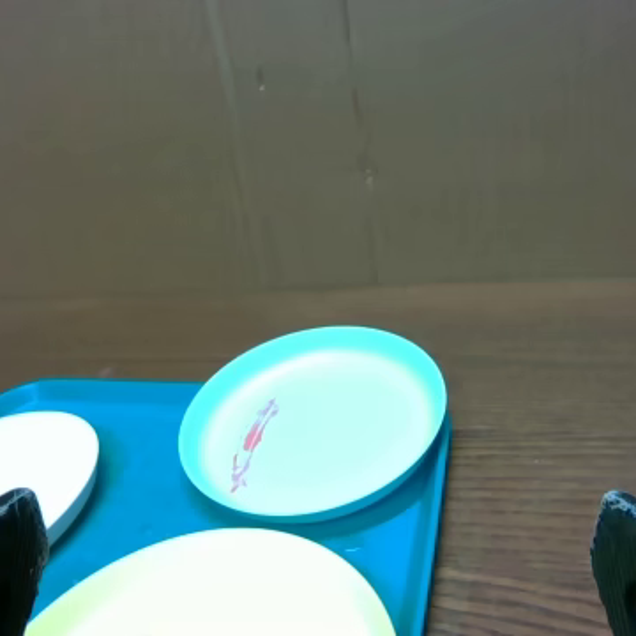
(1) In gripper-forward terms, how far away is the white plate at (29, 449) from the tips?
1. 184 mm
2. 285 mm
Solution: 2
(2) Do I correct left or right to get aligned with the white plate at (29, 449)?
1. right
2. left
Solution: 2
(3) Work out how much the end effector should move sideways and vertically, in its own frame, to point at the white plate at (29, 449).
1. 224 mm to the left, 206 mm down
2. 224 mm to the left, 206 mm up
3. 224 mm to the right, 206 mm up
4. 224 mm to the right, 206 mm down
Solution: 1
